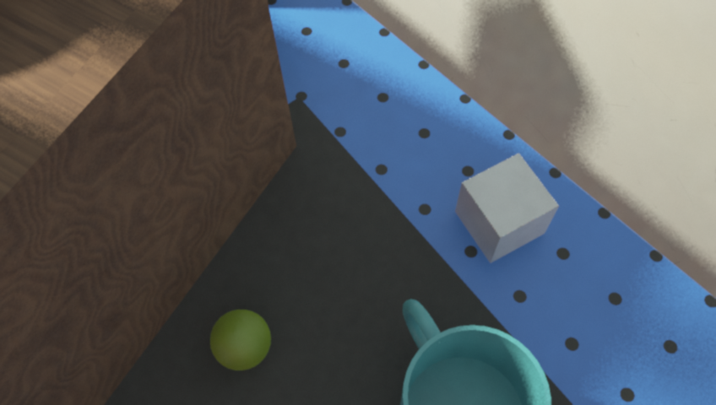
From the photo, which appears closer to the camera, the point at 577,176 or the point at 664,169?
the point at 664,169

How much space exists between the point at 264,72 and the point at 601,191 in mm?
547

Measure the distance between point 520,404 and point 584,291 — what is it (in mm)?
102

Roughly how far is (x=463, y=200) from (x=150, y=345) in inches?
10.16

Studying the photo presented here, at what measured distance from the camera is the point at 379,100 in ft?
2.051

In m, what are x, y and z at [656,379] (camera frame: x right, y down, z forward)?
(0.214, 0.127, 0.516)

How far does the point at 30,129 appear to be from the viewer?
1.105ft

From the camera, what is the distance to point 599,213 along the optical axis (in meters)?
0.573

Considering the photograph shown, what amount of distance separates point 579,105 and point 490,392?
0.419 m

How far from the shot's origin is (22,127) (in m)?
0.338

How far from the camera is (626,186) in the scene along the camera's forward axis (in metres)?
0.845

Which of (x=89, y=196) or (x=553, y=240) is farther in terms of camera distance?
(x=553, y=240)

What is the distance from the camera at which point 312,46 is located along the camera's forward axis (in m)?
0.652

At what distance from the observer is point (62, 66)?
0.353 m

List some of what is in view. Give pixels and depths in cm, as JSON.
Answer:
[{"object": "ball", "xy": [240, 339], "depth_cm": 49.2}, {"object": "mug", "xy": [469, 366], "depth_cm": 51.8}]

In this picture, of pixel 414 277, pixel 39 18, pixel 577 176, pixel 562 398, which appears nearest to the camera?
pixel 39 18

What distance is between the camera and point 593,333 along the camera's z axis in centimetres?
53.1

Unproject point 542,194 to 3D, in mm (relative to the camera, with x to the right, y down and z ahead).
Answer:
(135, -6, 526)
